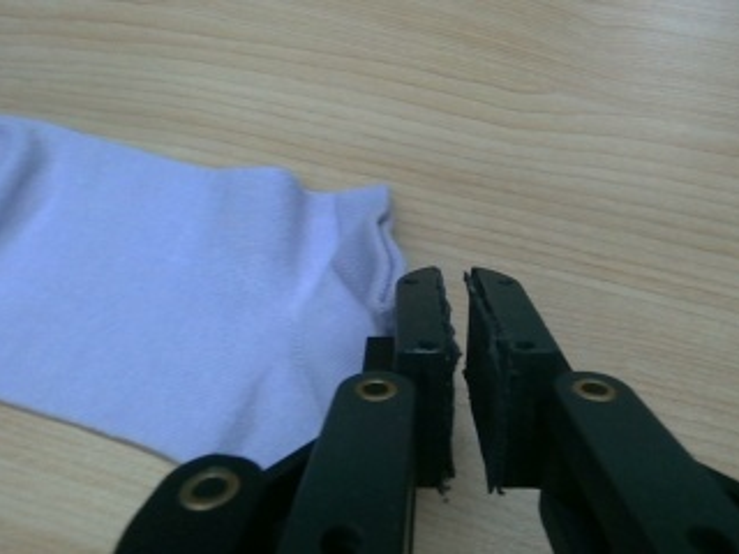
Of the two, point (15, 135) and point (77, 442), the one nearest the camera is point (77, 442).
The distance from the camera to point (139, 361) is 0.13 metres.
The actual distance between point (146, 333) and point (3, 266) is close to 0.05 metres.
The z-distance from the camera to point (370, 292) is 0.13 metres.
